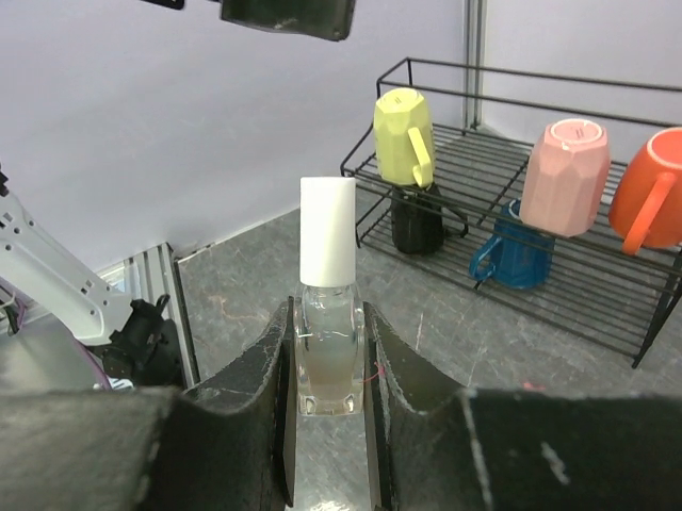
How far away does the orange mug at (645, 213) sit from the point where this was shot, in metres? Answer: ~0.391 m.
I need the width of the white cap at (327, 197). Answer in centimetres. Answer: ~1.5 cm.
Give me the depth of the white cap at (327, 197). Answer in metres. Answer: ~0.110 m.
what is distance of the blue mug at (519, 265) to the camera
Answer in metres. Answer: ~0.562 m.
